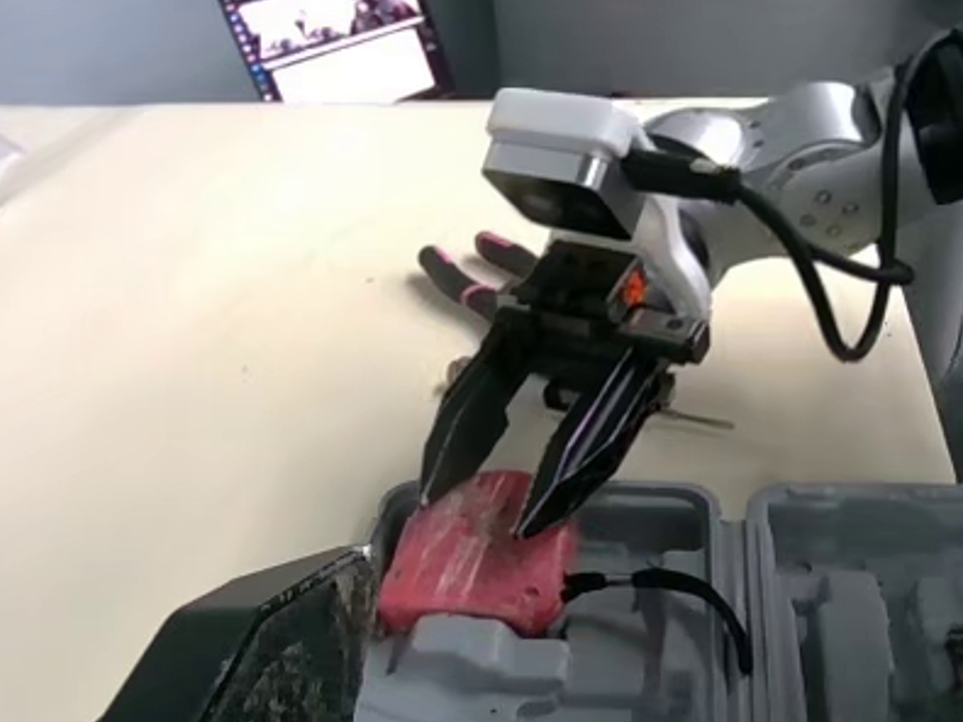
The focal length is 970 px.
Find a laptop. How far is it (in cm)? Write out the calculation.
Position in the image: (337, 32)
Edges: (247, 64), (429, 19)
Apparent span = sqrt((429 - 247)**2 + (64 - 19)**2) = 187 px
Real span ~ 20.8 cm
Distance from the camera = focal length * real span / apparent span = 970 * 20.8 / 187 = 107.9 cm
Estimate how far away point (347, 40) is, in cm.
101.9
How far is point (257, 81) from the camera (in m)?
0.987
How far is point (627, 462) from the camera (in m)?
0.371
